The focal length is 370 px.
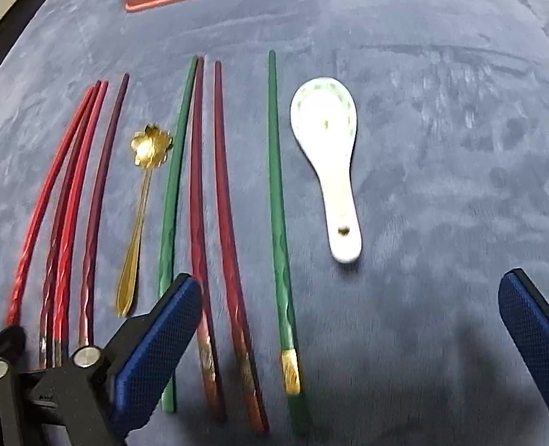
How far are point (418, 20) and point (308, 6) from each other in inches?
3.60

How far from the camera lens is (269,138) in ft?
0.723

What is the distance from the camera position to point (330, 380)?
0.530 ft

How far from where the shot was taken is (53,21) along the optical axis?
0.368m

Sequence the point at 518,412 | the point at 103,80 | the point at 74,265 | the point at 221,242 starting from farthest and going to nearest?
1. the point at 103,80
2. the point at 74,265
3. the point at 221,242
4. the point at 518,412

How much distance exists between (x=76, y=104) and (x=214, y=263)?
201mm

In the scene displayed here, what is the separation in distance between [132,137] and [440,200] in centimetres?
20.5

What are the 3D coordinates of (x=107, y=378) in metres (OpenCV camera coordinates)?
(-0.040, 0.036, 0.075)

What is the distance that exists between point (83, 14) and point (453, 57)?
0.404m

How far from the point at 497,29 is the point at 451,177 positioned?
15.4cm

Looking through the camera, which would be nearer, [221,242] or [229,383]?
[229,383]

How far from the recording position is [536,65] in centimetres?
20.6

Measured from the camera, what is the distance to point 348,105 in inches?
8.06

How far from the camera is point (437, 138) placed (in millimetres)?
198

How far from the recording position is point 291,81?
0.238 m

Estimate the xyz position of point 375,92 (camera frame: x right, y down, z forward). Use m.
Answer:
(0.063, -0.083, 0.221)

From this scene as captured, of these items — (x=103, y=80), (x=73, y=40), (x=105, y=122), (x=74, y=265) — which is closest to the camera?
(x=74, y=265)

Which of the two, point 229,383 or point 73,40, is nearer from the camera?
point 229,383

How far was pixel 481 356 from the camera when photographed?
0.486 ft

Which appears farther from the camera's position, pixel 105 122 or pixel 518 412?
pixel 105 122

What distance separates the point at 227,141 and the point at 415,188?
4.58 inches

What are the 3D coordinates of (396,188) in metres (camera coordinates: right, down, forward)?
(0.065, -0.018, 0.192)

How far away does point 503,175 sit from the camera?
0.180 meters
